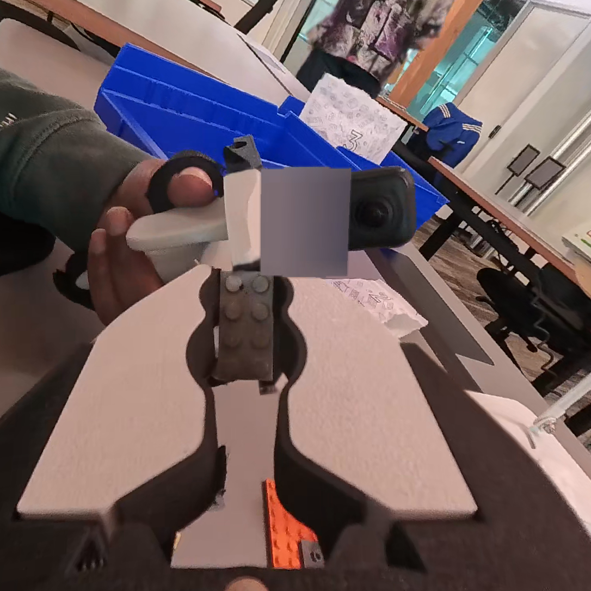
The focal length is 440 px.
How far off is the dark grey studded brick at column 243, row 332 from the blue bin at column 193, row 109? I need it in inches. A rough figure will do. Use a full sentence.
The actual distance between the blue bin at column 193, row 109 and the dark grey studded brick at column 243, row 332 is close to 19 inches.
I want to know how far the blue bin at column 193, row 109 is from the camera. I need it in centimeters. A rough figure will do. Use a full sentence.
The depth of the blue bin at column 193, row 109 is 54 centimeters.
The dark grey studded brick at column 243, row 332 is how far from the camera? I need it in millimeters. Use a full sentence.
The depth of the dark grey studded brick at column 243, row 332 is 127 millimeters.
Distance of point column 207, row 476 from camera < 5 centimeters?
no
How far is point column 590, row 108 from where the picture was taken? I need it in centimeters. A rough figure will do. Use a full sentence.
Point column 590, row 108 sits 501 centimeters from the camera.
